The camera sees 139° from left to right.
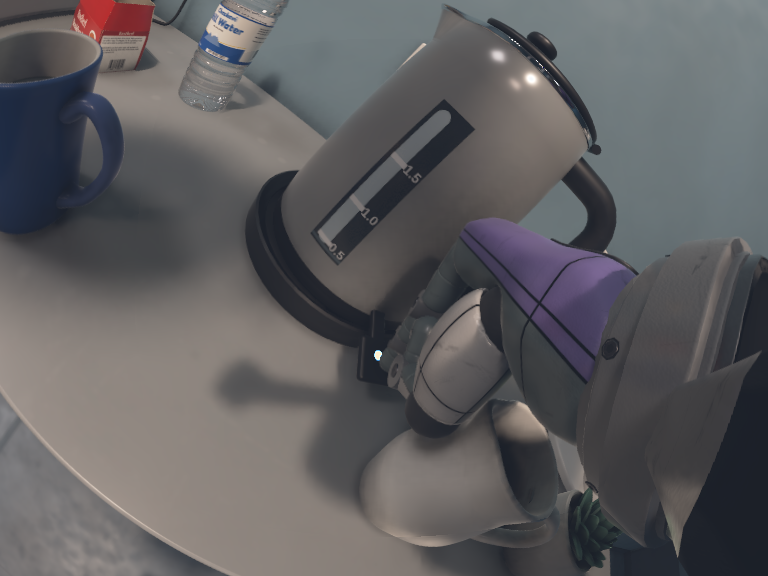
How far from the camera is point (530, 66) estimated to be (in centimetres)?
11.9

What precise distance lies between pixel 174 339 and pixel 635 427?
0.614 ft

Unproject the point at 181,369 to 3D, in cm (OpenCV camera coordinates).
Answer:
(-10.6, 4.3, 13.9)

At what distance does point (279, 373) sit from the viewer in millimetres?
180

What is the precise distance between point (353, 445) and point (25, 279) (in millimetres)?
220

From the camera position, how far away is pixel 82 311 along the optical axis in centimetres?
11.1

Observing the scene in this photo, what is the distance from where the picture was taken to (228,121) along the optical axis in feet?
0.934

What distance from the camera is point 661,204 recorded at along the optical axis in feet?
1.143

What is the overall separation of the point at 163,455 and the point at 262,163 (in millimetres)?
269

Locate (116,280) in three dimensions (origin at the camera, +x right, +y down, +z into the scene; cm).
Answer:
(-15.0, -0.4, 13.4)

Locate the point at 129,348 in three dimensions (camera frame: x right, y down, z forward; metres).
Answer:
(-0.130, 0.031, 0.123)

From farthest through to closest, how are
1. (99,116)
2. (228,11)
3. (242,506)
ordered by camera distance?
(228,11) → (242,506) → (99,116)

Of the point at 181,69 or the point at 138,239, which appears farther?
the point at 181,69

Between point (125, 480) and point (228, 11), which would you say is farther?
point (228, 11)

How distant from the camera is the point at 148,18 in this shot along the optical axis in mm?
176

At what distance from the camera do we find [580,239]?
20.6 cm

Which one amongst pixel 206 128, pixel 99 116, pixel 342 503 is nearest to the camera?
pixel 99 116

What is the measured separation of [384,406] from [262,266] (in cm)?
13.0

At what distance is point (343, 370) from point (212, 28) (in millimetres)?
333

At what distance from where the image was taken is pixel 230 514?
0.368 feet

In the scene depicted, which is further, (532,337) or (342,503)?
(342,503)

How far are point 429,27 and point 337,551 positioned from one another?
1.699 feet

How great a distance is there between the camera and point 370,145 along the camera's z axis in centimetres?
16.5
